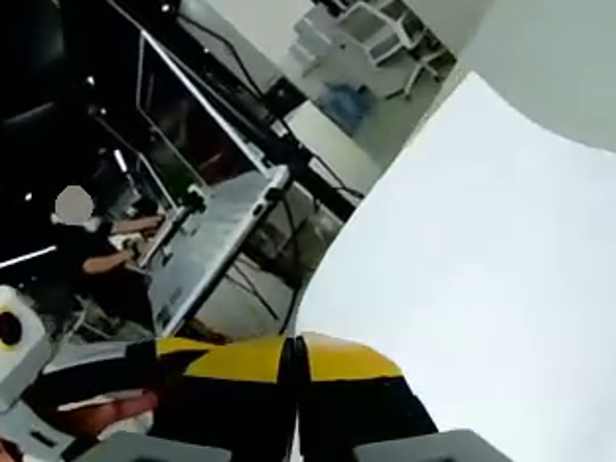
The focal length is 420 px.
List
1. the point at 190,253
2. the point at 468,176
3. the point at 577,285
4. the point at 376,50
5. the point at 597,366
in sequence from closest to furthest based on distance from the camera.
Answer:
the point at 597,366, the point at 577,285, the point at 468,176, the point at 190,253, the point at 376,50

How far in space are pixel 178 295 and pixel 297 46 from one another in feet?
12.87

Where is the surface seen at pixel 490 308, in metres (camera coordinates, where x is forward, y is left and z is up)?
(0.273, -0.128, -0.059)

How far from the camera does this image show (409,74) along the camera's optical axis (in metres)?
3.17

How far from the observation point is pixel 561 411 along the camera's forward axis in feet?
0.56

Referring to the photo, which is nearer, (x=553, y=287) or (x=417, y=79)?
(x=553, y=287)

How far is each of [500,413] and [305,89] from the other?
4120 mm

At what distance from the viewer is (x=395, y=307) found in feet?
1.22

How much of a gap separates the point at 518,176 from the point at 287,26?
168.84 inches

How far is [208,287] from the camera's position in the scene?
0.47 m

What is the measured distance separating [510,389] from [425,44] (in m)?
3.28

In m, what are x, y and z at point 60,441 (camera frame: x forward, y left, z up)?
(0.179, 0.131, -0.123)

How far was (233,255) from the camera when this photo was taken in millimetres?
487

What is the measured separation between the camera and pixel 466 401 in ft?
0.76

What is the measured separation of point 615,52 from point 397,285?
12.72 inches

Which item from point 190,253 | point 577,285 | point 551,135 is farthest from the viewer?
point 190,253

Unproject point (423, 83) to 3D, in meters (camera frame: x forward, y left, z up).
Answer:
(3.195, -0.971, 1.184)

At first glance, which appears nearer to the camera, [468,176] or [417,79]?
[468,176]

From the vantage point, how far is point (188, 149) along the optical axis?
2.167 ft

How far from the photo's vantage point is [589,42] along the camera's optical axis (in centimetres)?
35.2

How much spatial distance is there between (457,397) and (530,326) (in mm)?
63

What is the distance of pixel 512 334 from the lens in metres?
0.24

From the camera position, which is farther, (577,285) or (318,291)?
(318,291)
